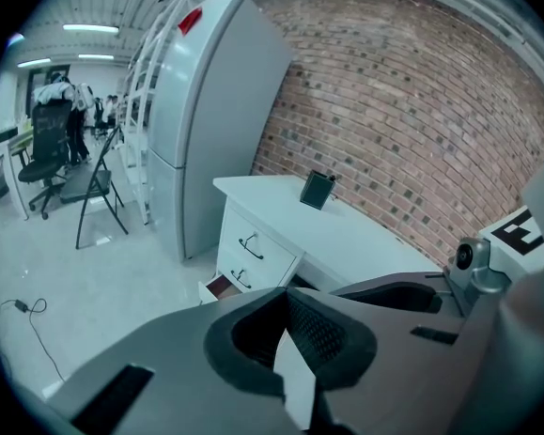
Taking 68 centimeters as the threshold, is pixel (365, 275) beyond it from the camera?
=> no
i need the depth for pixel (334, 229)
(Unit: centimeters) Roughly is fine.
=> around 42 centimeters
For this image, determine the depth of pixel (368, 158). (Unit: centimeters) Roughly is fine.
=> around 63 centimeters
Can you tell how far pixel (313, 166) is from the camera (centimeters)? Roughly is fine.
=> around 81 centimeters
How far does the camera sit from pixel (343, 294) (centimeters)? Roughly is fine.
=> around 9 centimeters
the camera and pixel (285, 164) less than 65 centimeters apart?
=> no
